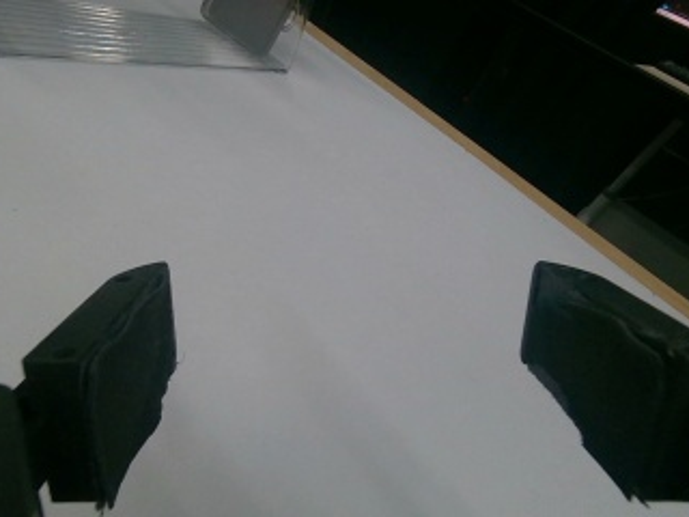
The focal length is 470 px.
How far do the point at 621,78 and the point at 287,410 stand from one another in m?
1.098

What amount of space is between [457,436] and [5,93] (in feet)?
0.954

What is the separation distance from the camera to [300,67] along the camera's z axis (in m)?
0.455

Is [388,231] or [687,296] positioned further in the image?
[687,296]

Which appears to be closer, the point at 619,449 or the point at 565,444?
the point at 619,449

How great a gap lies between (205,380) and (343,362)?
2.42 inches

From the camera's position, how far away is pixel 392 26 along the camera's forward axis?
1480 mm

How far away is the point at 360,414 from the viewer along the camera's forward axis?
0.188m

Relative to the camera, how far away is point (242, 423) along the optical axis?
0.540 ft

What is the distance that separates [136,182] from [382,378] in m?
0.157

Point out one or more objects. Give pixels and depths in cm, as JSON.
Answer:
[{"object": "tray", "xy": [110, 33], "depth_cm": 33.9}]

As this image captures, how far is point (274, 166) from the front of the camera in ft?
0.986

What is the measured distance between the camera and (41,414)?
0.200 feet

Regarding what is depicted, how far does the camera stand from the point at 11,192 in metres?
0.196

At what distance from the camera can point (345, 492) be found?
0.532ft

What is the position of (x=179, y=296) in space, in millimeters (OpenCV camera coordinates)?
(-70, 16, 194)

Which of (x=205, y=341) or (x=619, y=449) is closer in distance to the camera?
(x=619, y=449)

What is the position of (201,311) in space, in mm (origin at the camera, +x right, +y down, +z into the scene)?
(-60, 22, 193)
